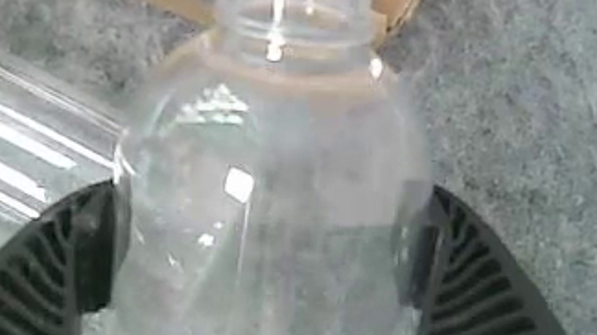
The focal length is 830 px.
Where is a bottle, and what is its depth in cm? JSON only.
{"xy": [273, 179], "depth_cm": 13.5}
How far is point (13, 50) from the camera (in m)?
0.23
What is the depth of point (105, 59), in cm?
23.6
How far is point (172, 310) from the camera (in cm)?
13.8
